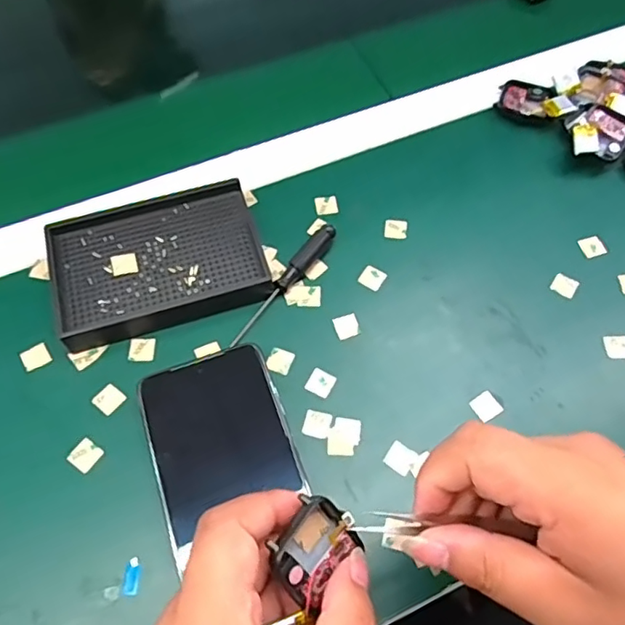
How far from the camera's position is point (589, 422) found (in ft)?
1.129

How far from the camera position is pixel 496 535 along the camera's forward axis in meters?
0.218

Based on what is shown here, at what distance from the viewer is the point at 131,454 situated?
1.118ft

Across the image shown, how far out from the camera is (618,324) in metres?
0.375

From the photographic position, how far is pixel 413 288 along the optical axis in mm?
392

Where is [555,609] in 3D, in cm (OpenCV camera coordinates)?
(8.6, 10.5, 19.9)

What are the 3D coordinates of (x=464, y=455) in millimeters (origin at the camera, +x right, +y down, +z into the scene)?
(56, 53, 208)

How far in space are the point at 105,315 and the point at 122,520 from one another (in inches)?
4.97

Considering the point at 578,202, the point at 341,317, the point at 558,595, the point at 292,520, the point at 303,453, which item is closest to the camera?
the point at 558,595

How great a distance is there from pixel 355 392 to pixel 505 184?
0.672ft

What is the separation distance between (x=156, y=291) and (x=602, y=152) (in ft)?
1.136

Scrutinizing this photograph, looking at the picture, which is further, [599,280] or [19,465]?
[599,280]

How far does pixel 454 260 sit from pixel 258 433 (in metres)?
0.183

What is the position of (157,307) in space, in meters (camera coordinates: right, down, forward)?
(-0.101, -0.004, 0.373)

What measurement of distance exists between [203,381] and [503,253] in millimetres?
227

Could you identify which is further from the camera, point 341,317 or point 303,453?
point 341,317

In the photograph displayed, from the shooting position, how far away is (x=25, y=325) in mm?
381

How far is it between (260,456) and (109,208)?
21.3cm

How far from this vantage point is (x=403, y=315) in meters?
0.382

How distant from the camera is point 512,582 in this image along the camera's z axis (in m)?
0.208

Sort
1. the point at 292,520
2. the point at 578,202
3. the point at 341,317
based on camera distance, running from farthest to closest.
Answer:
the point at 578,202, the point at 341,317, the point at 292,520

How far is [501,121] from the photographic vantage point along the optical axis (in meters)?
0.454

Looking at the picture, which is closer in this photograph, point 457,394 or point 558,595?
point 558,595
